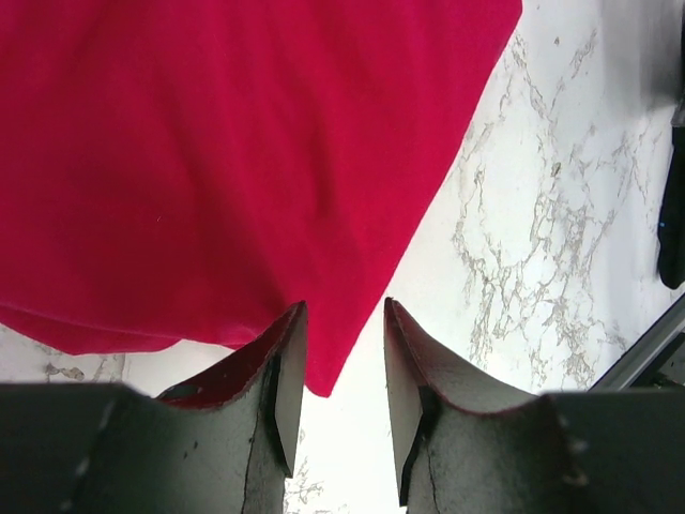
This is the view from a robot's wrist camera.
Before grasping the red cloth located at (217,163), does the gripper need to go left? yes
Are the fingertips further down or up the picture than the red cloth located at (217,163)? down
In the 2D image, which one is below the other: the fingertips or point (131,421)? point (131,421)
